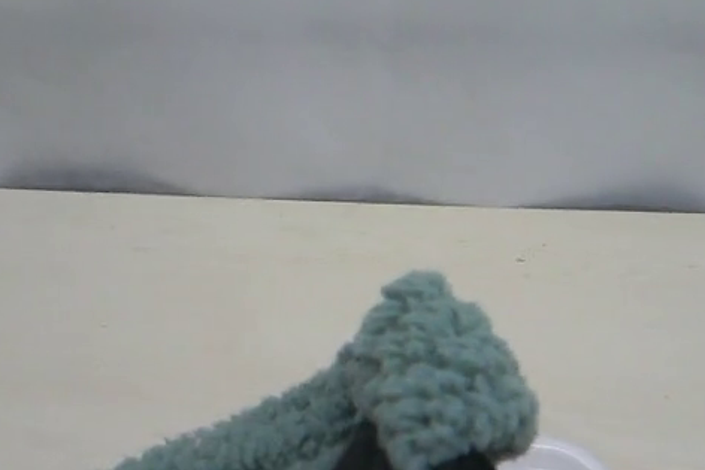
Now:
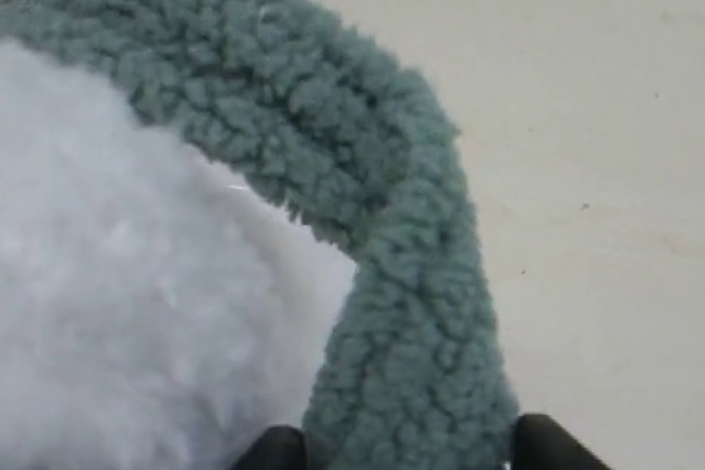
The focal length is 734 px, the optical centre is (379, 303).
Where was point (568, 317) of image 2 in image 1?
out of view
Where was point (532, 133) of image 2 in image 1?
[667, 399]
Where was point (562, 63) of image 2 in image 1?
[683, 334]
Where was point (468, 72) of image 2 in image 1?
[601, 350]
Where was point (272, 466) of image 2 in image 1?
on the gripper
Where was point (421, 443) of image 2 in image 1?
out of view
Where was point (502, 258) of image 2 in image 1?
out of view
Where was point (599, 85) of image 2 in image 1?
out of view
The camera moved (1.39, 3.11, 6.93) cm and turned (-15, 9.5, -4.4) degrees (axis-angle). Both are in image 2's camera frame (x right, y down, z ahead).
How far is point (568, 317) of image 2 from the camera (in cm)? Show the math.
In image 1: out of view, so can't triangulate
Estimated depth ~ 29.5 cm
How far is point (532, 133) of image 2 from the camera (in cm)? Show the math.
In image 1: (667, 399)
Lens distortion: small
Without the rotation = (667, 399) rotated by (15, -9.5, 4.4) degrees = (532, 222)
Disparity in y = 222 - 133 = 89 px
Pixels from centre = 222 - 303 = -81 px
Depth = (focal length * move down - pixels from centre * move ahead) / disparity = (734 * 3.11 - (-81) * 6.93) / 89 = (2282.74 - (-561.33)) / 89 = 2844.07 / 89 = 32.0 cm
